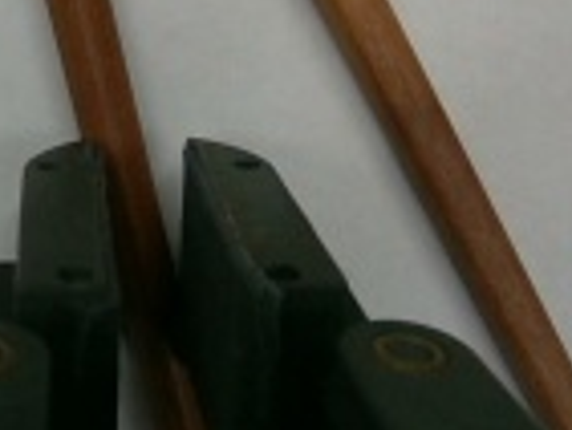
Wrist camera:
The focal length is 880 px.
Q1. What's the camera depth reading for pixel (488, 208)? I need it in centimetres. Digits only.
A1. 12.2

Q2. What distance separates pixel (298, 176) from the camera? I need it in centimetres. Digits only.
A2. 11.6

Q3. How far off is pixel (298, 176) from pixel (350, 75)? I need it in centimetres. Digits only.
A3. 1.5

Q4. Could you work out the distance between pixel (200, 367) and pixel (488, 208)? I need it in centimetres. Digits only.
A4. 5.0

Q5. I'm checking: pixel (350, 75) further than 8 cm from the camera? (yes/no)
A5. Yes.

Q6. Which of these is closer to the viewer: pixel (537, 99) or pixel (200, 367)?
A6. pixel (200, 367)

